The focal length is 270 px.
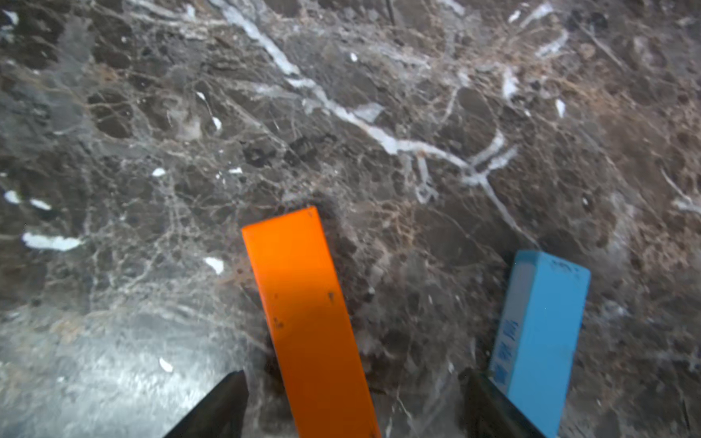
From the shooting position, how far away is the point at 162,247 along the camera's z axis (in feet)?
0.349

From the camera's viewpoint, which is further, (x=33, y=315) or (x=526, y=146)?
(x=526, y=146)

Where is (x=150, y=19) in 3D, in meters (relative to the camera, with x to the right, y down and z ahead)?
(-0.081, -0.076, 0.114)

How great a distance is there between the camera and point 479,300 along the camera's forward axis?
0.125m

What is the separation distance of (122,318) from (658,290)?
25.7 cm

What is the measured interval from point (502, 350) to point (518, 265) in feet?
0.120

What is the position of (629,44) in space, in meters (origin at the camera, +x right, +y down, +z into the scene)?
(0.156, -0.090, 0.153)

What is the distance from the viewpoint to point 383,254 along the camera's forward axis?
12.0cm

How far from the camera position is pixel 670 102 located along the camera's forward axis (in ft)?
0.505

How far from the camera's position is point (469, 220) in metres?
0.127

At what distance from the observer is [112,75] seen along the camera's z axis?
11.0 cm

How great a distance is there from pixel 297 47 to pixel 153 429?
15.6 centimetres

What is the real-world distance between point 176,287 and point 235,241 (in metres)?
0.028

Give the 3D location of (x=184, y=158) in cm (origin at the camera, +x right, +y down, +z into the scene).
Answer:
(-6.7, -2.3, 11.1)

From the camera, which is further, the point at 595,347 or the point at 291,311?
the point at 595,347

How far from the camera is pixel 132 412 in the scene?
0.324ft

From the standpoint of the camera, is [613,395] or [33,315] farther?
[613,395]

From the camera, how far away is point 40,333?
9.7cm

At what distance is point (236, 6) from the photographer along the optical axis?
0.120 meters

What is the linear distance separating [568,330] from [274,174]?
0.142 m
